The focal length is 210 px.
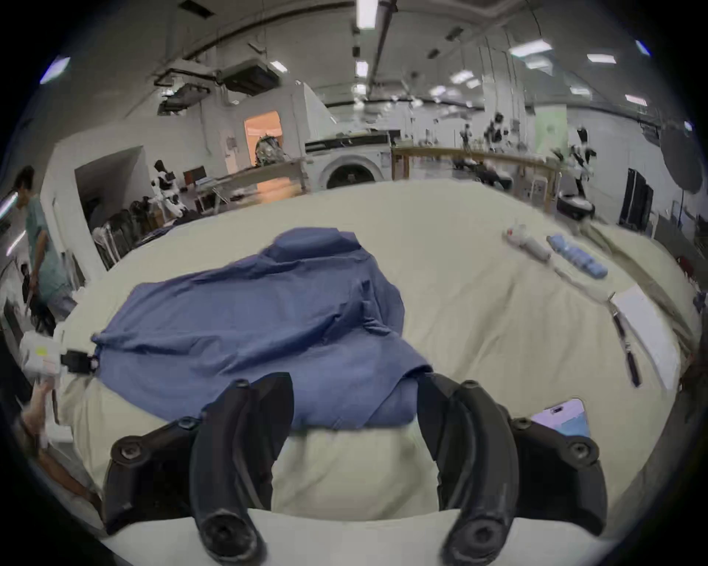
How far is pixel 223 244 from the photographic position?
0.527 meters

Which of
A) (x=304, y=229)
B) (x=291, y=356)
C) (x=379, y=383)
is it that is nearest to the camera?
(x=379, y=383)

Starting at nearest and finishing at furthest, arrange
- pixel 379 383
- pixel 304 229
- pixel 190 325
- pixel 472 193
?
pixel 379 383 < pixel 190 325 < pixel 304 229 < pixel 472 193

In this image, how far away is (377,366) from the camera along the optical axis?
0.593 feet

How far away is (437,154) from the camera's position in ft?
4.060

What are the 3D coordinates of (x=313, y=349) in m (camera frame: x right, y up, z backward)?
(-0.043, -0.070, -0.213)

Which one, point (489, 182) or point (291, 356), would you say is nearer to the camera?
point (291, 356)

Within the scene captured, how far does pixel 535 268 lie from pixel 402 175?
1.370 metres

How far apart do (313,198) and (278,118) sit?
20.171ft

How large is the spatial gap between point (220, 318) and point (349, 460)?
0.839 feet

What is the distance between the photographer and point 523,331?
185mm

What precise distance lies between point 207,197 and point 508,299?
617.6 cm

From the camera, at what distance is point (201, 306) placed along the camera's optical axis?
0.296 metres

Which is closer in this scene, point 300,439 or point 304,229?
point 300,439

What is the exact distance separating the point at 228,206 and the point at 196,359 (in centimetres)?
536.0

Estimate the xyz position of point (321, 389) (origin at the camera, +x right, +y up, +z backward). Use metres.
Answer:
(-0.028, -0.093, -0.166)

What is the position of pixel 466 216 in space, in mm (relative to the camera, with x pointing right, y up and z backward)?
(293, 174, -479)

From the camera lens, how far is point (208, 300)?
0.307m

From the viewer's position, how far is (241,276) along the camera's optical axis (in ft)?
1.116

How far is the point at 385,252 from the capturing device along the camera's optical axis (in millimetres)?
368

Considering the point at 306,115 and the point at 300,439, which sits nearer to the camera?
the point at 300,439

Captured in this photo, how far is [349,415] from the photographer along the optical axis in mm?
148

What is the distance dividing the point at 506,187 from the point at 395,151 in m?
3.309
